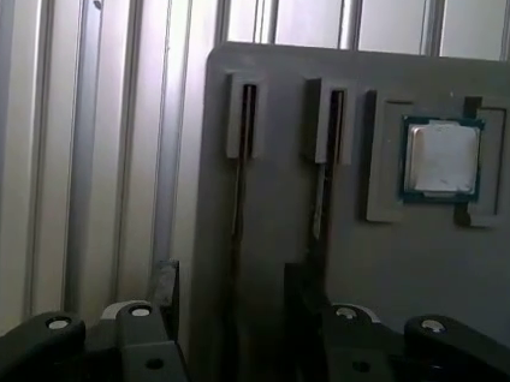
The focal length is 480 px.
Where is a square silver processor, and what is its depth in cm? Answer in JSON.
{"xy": [443, 148], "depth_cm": 20.4}
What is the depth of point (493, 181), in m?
0.21
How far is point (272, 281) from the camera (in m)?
0.21
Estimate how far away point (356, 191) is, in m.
0.21
